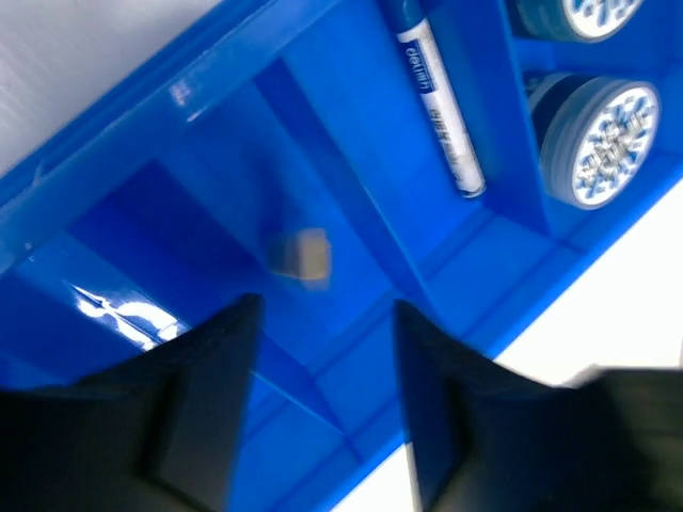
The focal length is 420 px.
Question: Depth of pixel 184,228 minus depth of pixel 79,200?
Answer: about 9.6 centimetres

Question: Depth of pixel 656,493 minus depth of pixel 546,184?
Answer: about -18.6 centimetres

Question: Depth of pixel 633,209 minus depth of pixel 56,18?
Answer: about 8.9 centimetres

